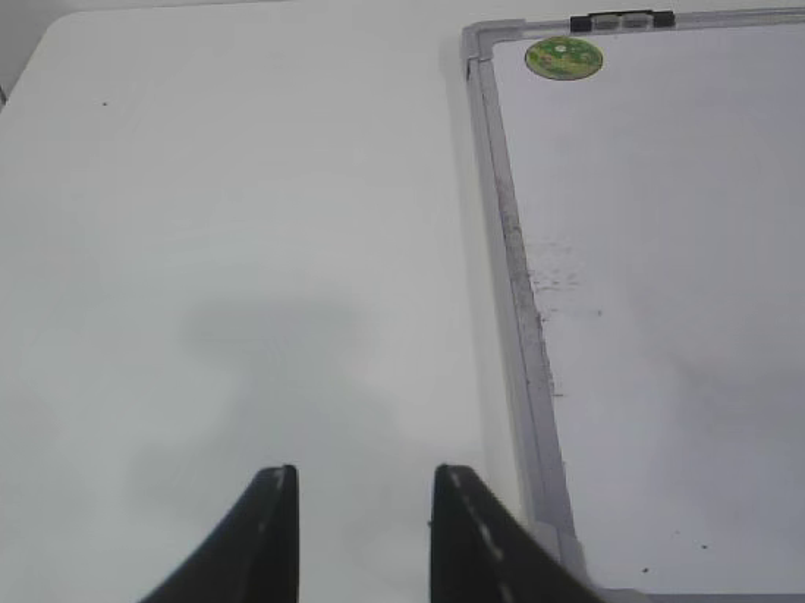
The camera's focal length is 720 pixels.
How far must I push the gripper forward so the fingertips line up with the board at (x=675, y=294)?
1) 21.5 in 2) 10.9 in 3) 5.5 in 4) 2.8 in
2
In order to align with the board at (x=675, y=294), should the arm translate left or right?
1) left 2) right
2
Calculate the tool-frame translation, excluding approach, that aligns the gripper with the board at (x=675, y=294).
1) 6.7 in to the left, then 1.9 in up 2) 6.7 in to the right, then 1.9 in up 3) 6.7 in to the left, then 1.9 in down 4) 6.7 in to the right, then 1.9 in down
4
